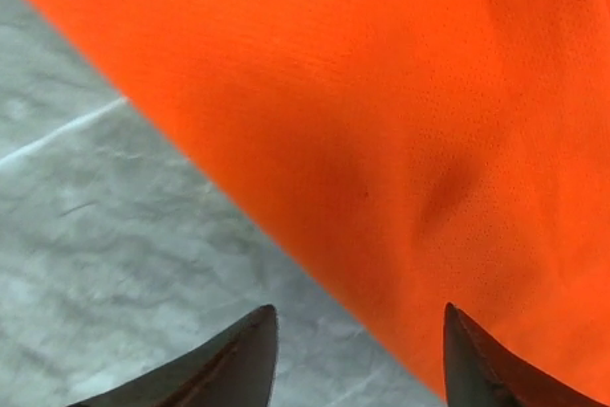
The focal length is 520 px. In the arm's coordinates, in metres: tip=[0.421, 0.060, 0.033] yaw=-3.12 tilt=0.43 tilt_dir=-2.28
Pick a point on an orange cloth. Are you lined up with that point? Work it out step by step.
Orange cloth: at (529, 130)
Spot straight below the gripper: (344, 287)
Gap right in the picture ≈ 0.054 m
Gap up in the picture ≈ 0.047 m
Picture right, in the arm's axes = (cos(yaw), sin(yaw)) = (cos(-3.12), sin(-3.12)) = (-1.000, -0.022)
Picture up, in the arm's axes = (-sin(yaw), cos(yaw)) = (0.022, -1.000)
Move = gap right × picture right + gap up × picture up = 0.054 × (-1.000, -0.022) + 0.047 × (0.022, -1.000) = (-0.053, -0.048) m
Goal = tip + move = (0.421, 0.060) + (-0.053, -0.048) = (0.368, 0.012) m
Distance to move = √((-0.053)² + (-0.048)²) = 0.072 m
Lined up (within 0.02 m)? 0.072 ≥ 0.02, so no
